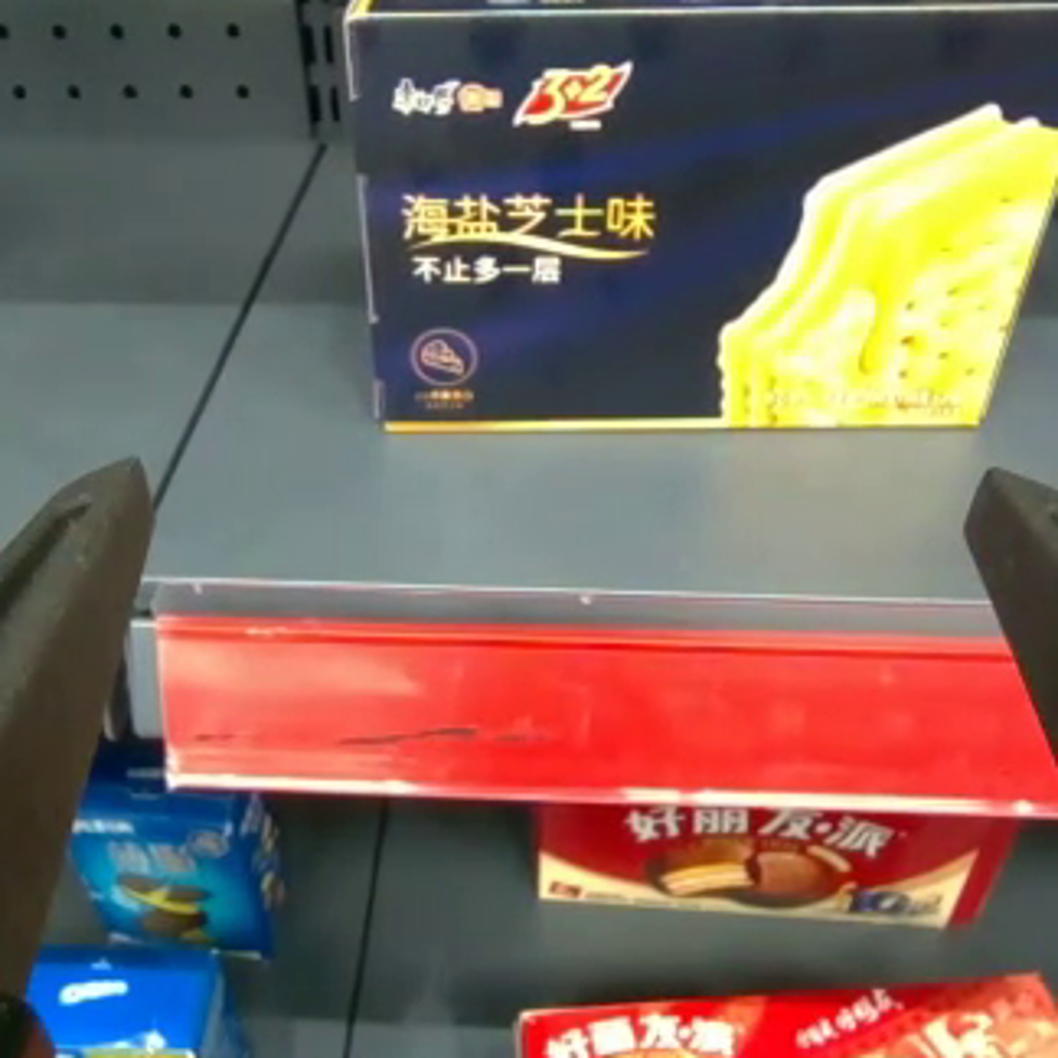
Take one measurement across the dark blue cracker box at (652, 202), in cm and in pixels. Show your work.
Actual size ~ 17.0 cm
Edge pixels: (365, 205), (1050, 199)
Apparent size = sqrt((1050 - 365)**2 + (205 - 199)**2) = 685 px
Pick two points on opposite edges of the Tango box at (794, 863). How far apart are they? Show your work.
Actual size ~ 25.5 cm
Edge pixels: (541, 850), (994, 874)
Apparent size = sqrt((994 - 541)**2 + (874 - 850)**2) = 454 px
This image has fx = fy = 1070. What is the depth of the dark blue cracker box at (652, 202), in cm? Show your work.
Depth = focal length * actual size / apparent size = 1070 * 17.0 / 685 = 26.6 cm
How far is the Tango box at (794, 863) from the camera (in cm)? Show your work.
Depth = focal length * actual size / apparent size = 1070 * 25.5 / 454 = 60.1 cm
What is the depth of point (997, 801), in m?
0.249
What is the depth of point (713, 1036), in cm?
47.8
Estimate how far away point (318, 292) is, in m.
0.353
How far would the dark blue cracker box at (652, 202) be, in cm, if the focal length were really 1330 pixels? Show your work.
Depth = focal length * actual size / apparent size = 1330 * 17.0 / 685 = 33.0 cm
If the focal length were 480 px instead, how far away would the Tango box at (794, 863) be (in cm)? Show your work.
Depth = focal length * actual size / apparent size = 480 * 25.5 / 454 = 27.0 cm
